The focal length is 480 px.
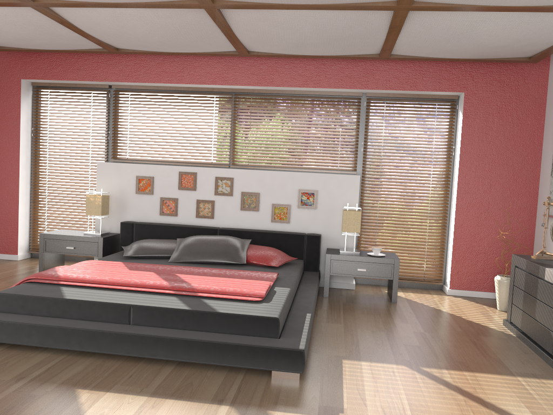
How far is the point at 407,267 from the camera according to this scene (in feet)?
17.4

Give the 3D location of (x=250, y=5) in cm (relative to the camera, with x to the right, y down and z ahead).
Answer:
(-19, -146, 346)

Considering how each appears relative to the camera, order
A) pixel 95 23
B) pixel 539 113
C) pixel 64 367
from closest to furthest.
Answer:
pixel 64 367 → pixel 95 23 → pixel 539 113

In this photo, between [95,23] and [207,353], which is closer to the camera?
[207,353]

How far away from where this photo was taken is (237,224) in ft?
17.0

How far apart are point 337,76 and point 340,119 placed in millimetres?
482

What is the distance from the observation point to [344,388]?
2629 millimetres

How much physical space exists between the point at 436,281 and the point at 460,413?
2911mm

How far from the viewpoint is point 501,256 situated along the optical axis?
494 centimetres

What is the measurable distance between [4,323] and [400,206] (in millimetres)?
3869

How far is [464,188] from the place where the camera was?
16.3 feet

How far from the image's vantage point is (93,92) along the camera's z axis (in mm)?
5652

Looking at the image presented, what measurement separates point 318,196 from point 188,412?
122 inches

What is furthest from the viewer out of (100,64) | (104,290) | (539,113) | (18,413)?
(100,64)

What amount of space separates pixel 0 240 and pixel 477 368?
17.3ft

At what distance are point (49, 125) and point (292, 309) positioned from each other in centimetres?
394

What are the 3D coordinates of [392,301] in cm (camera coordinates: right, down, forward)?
(111, 89, 457)

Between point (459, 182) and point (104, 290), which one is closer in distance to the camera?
point (104, 290)

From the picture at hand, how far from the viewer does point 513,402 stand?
2.57 m

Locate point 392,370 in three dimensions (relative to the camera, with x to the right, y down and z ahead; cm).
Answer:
(71, 99, 291)

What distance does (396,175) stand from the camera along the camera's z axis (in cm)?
521

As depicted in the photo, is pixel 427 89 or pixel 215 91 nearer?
pixel 427 89

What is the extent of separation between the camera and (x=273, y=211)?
511cm
